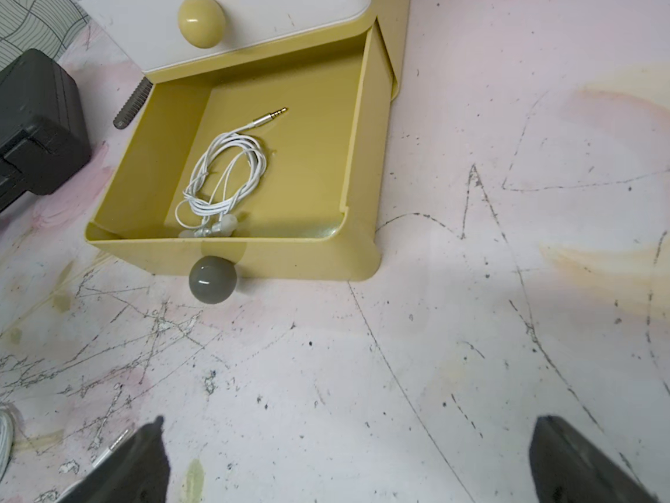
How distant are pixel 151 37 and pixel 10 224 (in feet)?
0.99

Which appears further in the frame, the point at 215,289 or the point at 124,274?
the point at 124,274

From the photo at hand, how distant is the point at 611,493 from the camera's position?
72 mm

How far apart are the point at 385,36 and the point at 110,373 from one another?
0.30 m

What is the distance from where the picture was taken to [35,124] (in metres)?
0.38

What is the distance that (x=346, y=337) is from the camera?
0.24 metres

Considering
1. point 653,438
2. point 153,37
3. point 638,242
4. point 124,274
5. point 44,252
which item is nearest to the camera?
point 653,438

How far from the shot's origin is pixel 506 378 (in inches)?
7.65

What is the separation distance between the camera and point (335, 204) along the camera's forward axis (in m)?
0.27

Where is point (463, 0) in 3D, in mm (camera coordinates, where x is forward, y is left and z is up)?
(313, -109, 198)

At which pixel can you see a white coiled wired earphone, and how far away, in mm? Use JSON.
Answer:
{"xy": [223, 178], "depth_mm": 329}

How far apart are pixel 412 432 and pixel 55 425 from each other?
10.09 inches

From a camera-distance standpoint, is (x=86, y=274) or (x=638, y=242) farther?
(x=86, y=274)

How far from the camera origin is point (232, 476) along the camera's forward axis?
0.753 feet

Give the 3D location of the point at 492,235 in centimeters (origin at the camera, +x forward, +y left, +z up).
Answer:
(22.5, -9.2, 0.9)

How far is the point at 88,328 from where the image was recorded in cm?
32.5

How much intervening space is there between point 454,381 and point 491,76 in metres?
0.20

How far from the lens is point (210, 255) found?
25.2cm
